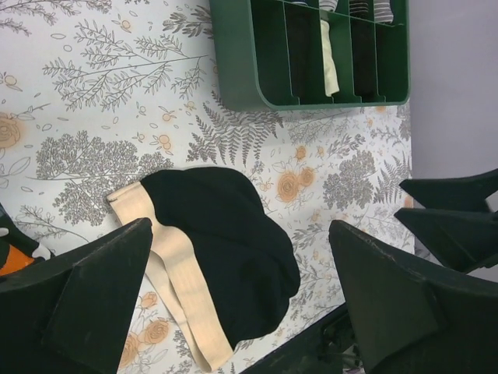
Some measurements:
1. Under 30 cm from my fingertips to the black fabric at pixel [244, 253]?
A) Yes B) No
A
